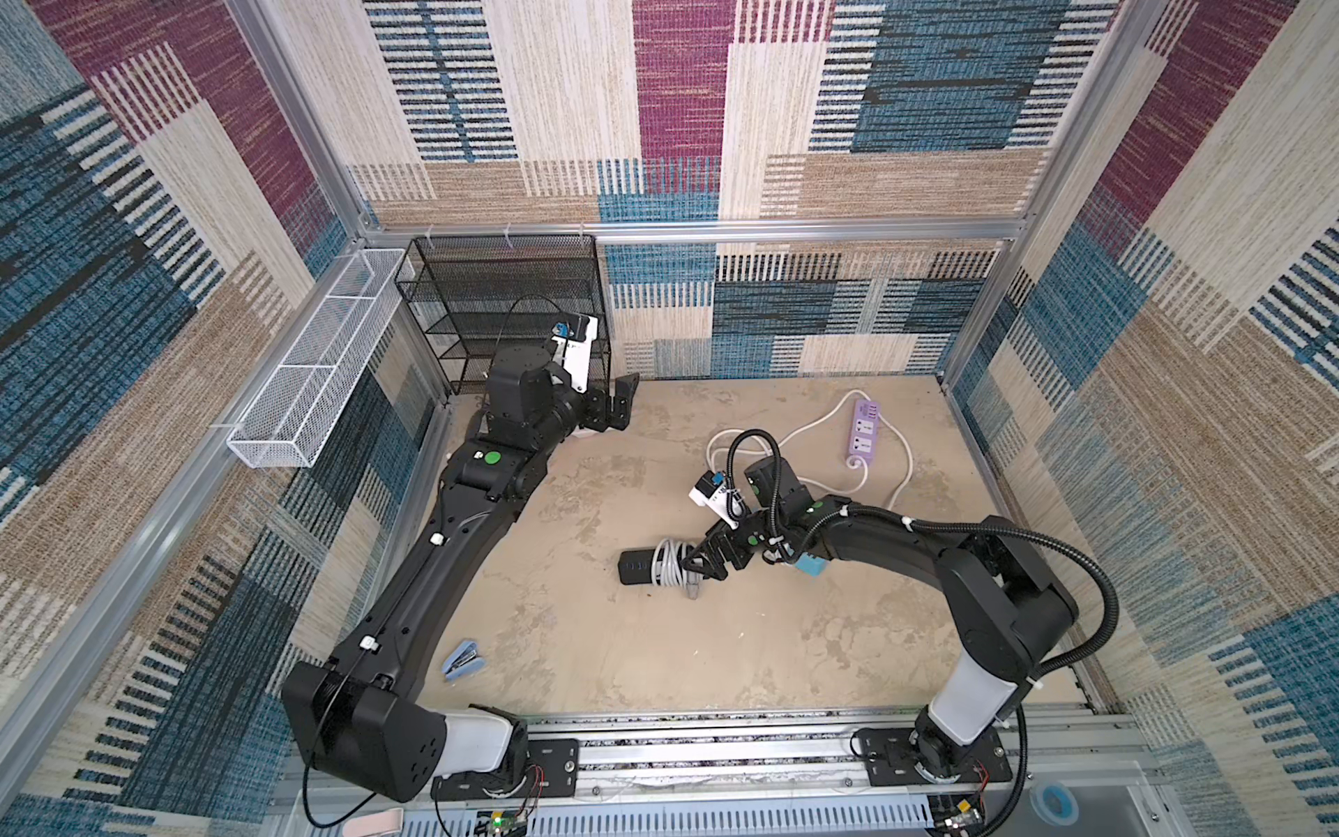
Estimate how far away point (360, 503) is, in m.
0.949
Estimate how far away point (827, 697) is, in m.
0.807
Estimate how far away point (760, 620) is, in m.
0.886
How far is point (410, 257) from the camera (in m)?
0.930
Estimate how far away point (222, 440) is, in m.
0.632
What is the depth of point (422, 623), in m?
0.434
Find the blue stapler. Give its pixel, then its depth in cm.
(466, 660), 82.3 cm
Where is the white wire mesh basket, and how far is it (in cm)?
(293, 418), 72.0 cm
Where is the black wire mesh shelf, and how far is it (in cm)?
(478, 300), 110.2 cm
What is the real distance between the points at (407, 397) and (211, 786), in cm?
70.3
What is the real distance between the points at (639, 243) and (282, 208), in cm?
55.5
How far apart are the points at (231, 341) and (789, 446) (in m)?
0.928
